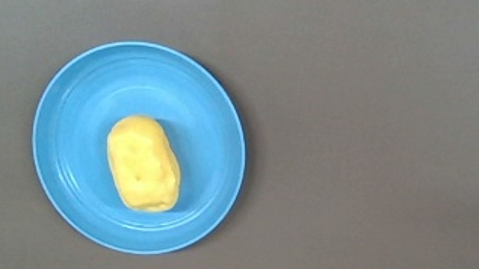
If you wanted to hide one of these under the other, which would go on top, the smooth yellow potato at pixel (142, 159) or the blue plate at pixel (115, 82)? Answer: The blue plate.
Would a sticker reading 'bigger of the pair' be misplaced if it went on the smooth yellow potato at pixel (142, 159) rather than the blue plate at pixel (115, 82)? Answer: Yes.
